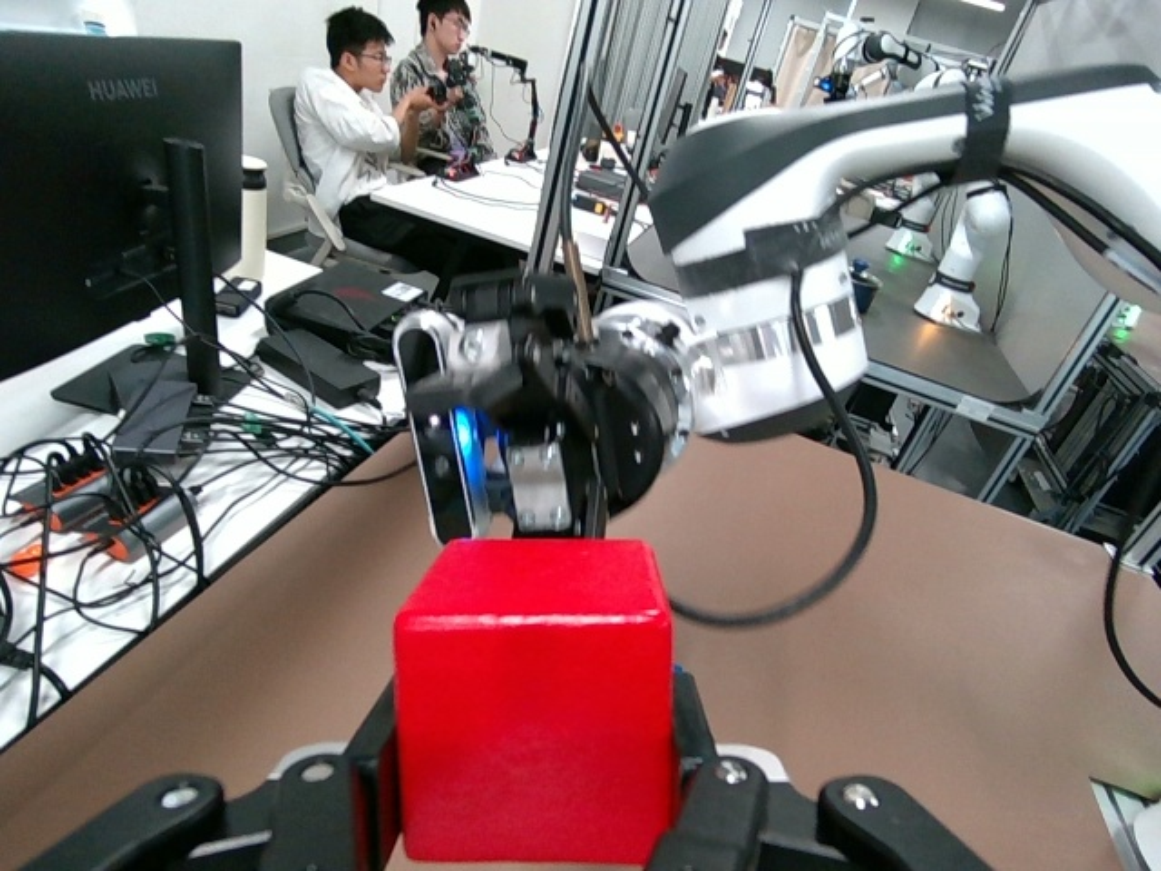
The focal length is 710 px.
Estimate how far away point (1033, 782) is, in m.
0.75
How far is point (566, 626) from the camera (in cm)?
12.2
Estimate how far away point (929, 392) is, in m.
2.07
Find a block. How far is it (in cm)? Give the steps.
Position in the image: (536, 708)
Endpoints: (396, 702), (670, 702)
Span in pixels = 670 − 396 = 274 px
True span ≈ 4.8 cm
Depth = focal length × true span / span in pixels = 710 × 4.8 / 274 = 12.4 cm
